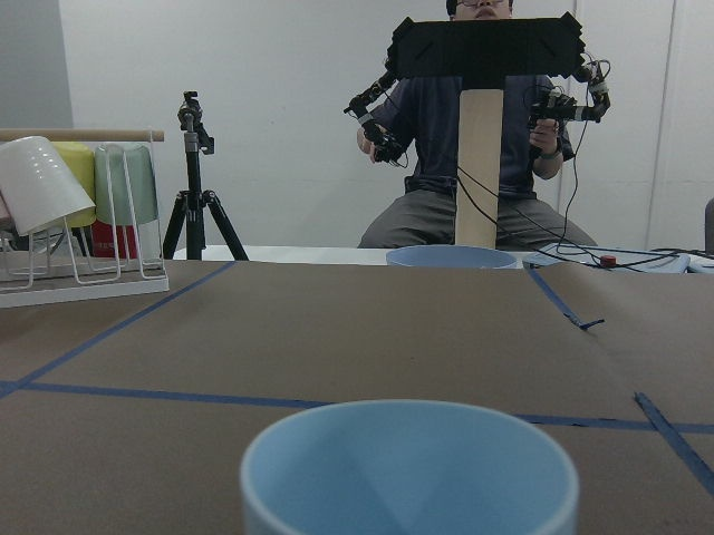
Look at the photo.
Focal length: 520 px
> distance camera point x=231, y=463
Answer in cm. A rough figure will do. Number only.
26
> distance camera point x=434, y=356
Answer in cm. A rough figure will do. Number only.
39
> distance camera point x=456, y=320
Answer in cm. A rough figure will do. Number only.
48
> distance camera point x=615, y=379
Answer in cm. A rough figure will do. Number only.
35
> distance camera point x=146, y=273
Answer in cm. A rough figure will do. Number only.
64
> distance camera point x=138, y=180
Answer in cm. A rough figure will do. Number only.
58
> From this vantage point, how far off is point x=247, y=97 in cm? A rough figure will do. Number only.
252
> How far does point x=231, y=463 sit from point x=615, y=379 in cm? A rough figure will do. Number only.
26
